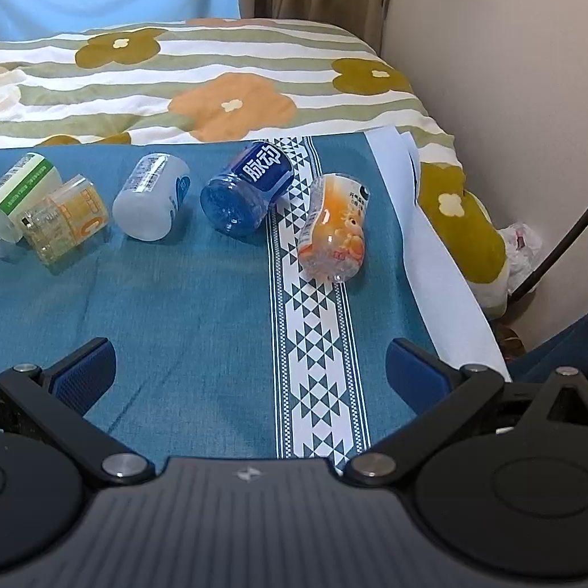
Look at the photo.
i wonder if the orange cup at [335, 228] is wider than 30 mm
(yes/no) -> yes
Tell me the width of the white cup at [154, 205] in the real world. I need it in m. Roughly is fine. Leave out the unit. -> 0.06
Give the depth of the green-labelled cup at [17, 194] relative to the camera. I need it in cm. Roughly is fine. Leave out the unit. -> 39
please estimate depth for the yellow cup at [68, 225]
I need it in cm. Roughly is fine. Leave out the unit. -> 37
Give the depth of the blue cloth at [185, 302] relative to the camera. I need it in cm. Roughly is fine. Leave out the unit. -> 37
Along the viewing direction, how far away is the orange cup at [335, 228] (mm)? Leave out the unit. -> 356
